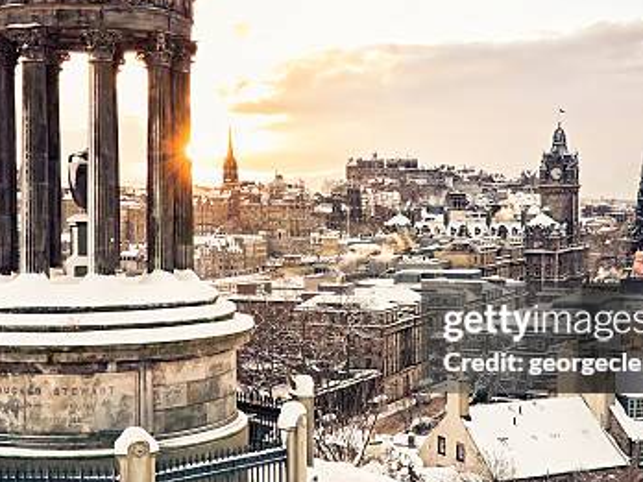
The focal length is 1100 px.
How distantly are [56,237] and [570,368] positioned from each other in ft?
141

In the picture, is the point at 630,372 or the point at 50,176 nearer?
the point at 50,176

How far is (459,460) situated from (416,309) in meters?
32.0

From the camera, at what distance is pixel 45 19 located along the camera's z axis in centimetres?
1269

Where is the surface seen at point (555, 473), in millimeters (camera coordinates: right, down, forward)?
(8780, 8742, 41406)

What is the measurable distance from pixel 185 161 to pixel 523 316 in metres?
60.0

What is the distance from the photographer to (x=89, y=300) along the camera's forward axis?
1237 centimetres

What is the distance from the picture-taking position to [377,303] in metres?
69.4

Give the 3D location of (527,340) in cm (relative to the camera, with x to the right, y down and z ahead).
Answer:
(1287, 623, 6864)

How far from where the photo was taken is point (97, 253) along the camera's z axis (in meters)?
12.8

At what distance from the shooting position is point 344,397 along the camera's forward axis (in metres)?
57.3

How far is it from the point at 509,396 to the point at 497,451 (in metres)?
15.5

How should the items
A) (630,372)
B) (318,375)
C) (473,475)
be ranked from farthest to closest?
(318,375)
(630,372)
(473,475)

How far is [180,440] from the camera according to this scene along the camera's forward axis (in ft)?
40.2

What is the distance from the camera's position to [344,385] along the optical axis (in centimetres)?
5843

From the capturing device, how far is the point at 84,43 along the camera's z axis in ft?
45.6

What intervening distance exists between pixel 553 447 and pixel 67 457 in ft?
112

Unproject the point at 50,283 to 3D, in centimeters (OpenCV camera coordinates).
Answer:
(-313, 49, 1268)

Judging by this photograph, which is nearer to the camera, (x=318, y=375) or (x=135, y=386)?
(x=135, y=386)

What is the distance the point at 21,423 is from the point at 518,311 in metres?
66.5

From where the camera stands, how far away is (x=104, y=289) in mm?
12592

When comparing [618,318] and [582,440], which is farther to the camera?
[618,318]

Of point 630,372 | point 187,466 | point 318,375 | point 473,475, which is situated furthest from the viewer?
point 318,375
